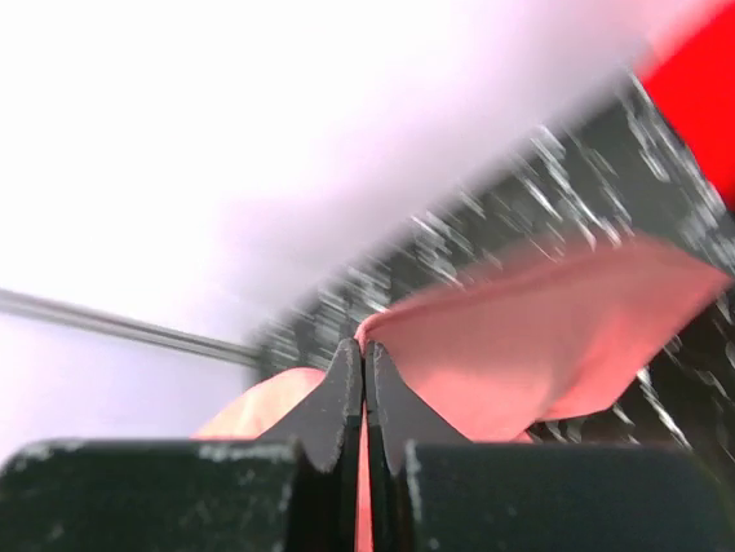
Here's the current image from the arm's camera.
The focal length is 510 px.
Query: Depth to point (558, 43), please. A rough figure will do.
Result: 58 cm.
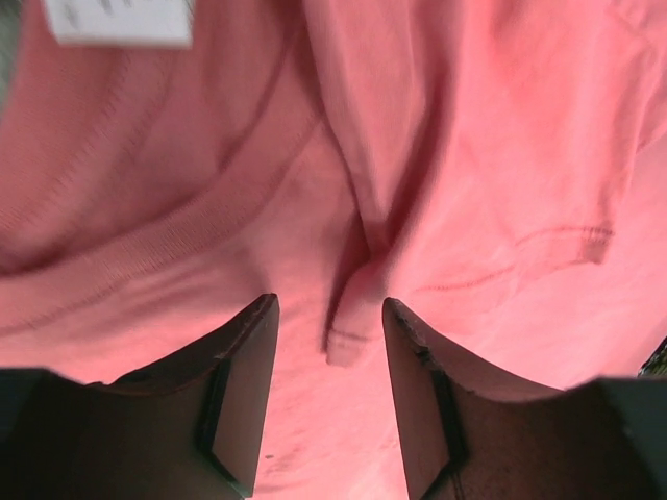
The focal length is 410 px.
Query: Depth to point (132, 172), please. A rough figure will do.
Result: 11 cm.
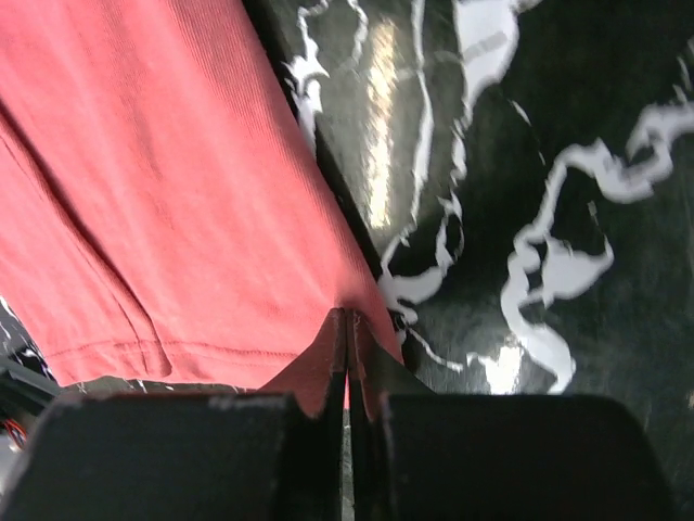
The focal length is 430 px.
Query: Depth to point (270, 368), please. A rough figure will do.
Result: 18 cm.
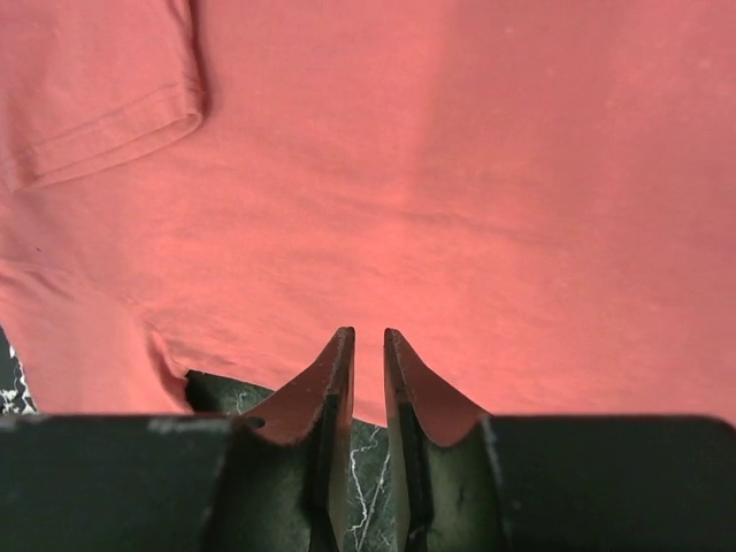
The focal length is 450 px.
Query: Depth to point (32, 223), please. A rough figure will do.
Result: 35 cm.
